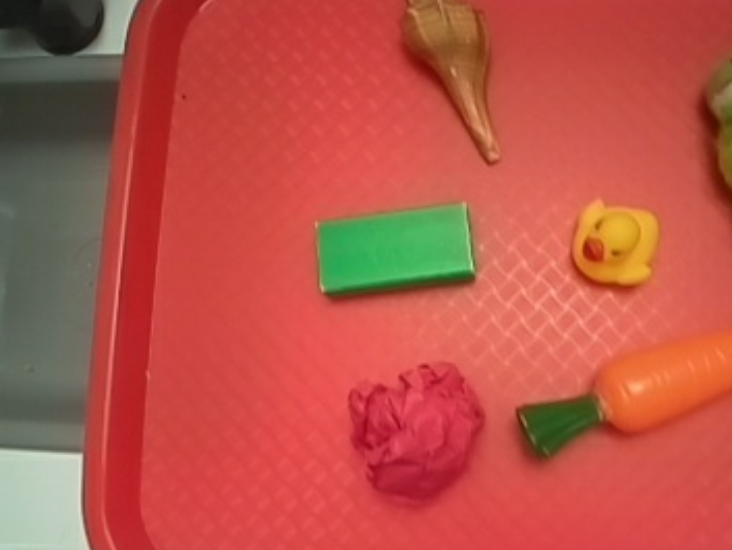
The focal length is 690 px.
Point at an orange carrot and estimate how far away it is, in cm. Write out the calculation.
Pixel: (650, 387)
Edges: (665, 346), (687, 411)
Apparent size = sqrt((687 - 665)^2 + (411 - 346)^2) = 69 px
Actual size: about 2.6 cm
Depth = focal length * actual size / apparent size = 690 * 2.6 / 69 = 26.0 cm
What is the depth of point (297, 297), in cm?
28.5
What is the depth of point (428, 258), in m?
0.268
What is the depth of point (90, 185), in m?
0.338
